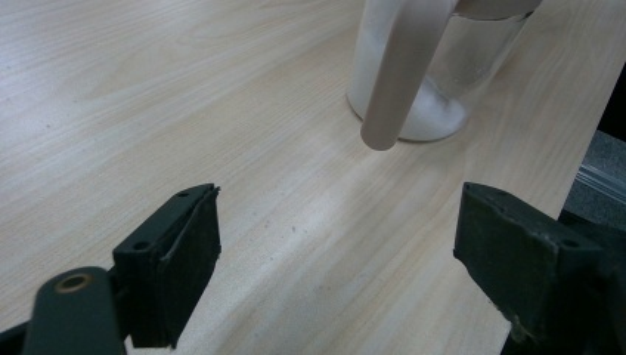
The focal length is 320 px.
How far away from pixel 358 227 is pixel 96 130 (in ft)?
0.480

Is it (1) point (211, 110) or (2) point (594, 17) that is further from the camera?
(2) point (594, 17)

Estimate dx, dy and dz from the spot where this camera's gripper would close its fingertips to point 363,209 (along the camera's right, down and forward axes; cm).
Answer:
(1.5, 0.8, 4.4)

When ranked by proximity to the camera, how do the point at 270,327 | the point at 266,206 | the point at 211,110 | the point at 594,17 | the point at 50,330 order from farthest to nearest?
the point at 594,17 → the point at 211,110 → the point at 266,206 → the point at 270,327 → the point at 50,330

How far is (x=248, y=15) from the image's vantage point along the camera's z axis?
258 millimetres

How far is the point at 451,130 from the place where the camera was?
0.187m

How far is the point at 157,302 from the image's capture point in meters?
0.063

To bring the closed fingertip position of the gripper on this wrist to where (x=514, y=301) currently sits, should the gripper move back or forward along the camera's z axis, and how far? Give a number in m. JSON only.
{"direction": "back", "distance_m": 0.041}

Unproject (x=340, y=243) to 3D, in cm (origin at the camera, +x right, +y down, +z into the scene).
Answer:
(1.2, 3.0, 14.5)

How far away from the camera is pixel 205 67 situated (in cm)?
21.2

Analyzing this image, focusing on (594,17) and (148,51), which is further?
(594,17)

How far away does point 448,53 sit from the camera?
0.143 meters

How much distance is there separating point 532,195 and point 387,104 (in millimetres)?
106

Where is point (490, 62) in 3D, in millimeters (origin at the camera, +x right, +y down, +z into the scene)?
(87, -56, 155)

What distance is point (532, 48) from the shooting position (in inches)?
10.79

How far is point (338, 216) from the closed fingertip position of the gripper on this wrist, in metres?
0.042

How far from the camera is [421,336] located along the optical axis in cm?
12.5

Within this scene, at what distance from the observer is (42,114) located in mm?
173

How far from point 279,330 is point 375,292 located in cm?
4.2

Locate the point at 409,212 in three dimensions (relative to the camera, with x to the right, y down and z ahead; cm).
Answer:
(4.8, 1.7, 15.9)

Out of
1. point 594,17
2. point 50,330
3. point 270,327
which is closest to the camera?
point 50,330

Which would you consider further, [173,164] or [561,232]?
[173,164]

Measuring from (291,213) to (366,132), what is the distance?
0.052 metres

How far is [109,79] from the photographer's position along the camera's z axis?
7.70 inches

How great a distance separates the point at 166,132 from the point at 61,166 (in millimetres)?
50

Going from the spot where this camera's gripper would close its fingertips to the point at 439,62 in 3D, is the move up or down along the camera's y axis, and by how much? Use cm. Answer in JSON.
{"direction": "up", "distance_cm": 6.0}

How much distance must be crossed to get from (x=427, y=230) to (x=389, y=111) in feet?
0.201
